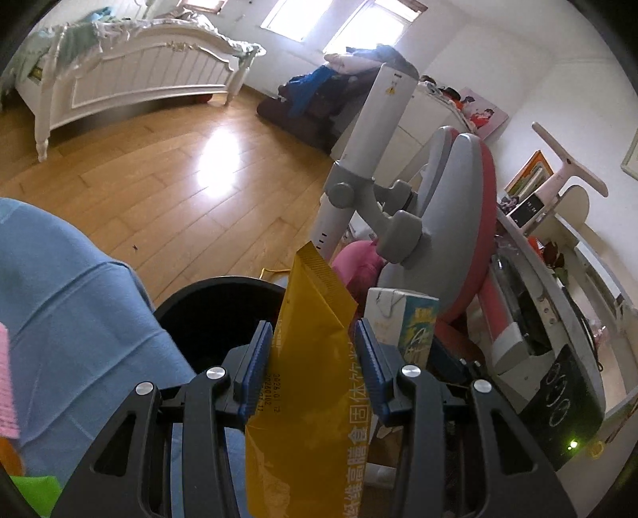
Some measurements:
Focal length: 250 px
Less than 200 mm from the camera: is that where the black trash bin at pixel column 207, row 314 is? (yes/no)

No.

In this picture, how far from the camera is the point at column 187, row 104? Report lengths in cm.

157.1

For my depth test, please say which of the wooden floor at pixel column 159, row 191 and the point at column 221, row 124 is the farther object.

point at column 221, row 124

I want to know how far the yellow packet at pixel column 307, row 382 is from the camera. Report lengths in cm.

9.7

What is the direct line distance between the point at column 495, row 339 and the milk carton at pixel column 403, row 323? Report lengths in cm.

17.7

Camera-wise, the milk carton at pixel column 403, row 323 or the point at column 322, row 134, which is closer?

milk carton at pixel column 403, row 323

